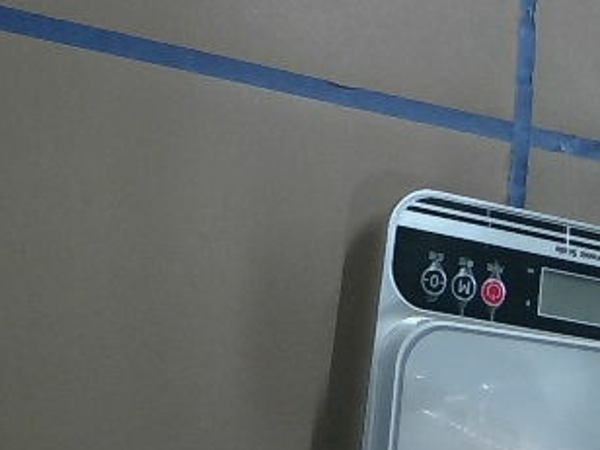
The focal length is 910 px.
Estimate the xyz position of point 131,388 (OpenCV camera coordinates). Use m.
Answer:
(-0.066, 0.064, 0.355)

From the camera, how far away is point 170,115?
1.210 ft

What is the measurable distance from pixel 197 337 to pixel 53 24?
0.454 feet

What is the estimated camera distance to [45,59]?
0.350 metres

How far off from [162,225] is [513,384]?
159 mm

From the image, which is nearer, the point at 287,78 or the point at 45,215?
the point at 45,215

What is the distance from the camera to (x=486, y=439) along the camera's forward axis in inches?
14.98

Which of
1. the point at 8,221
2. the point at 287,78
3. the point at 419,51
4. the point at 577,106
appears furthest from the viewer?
the point at 577,106

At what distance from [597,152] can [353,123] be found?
13.2 centimetres

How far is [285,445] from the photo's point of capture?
1.242ft

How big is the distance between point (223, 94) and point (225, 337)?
101 millimetres

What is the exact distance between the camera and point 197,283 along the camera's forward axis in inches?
14.51

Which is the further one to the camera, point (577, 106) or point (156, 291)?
point (577, 106)

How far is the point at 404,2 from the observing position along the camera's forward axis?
0.416 m

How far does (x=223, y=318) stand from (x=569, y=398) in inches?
5.96

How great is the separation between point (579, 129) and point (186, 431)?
0.238 meters

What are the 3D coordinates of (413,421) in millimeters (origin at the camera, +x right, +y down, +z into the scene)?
(45, 77, 369)

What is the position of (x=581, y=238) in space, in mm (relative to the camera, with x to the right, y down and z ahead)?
(127, 6, 421)

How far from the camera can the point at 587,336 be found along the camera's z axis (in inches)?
16.50

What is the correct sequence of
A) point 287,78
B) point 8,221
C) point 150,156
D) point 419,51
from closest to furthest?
point 8,221 → point 150,156 → point 287,78 → point 419,51

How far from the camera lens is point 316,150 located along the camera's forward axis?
39.3 centimetres

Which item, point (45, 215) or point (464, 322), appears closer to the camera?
point (45, 215)

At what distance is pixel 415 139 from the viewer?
41.3 cm
